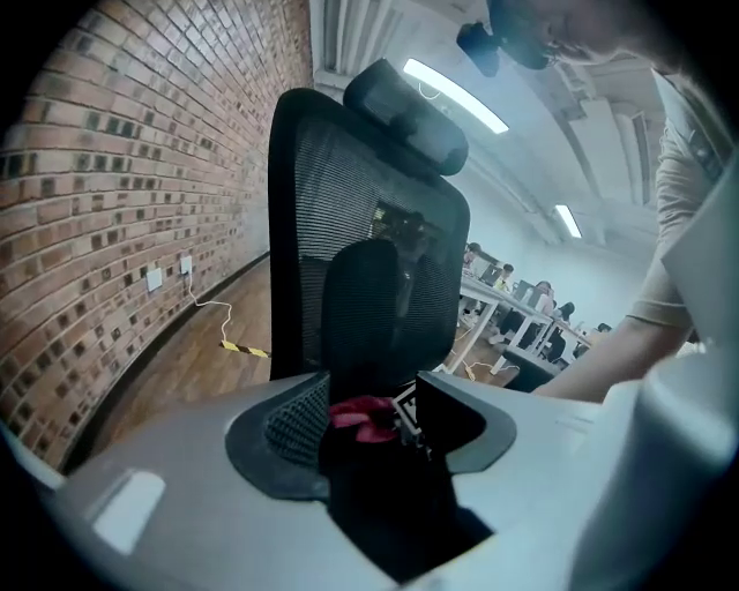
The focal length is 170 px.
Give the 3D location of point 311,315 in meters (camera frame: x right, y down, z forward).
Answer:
(-0.076, 0.034, 0.209)

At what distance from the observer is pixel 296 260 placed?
0.192 m

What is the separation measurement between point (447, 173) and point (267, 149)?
1648 mm

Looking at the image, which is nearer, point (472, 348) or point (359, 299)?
point (359, 299)

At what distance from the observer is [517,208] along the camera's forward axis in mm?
2732

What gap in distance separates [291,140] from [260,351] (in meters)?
1.042

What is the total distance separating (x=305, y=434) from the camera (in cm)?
6.9

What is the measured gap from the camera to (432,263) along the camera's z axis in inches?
14.05

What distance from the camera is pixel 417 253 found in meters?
0.329

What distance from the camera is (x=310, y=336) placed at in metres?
0.210

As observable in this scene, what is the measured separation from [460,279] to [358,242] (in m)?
0.309

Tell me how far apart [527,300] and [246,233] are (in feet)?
9.289

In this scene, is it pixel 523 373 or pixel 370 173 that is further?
pixel 523 373

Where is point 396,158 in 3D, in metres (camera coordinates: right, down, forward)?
(0.049, -0.262, 0.303)

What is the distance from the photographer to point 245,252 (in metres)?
1.515

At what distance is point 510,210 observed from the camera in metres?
2.974

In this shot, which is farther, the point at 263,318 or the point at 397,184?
the point at 263,318
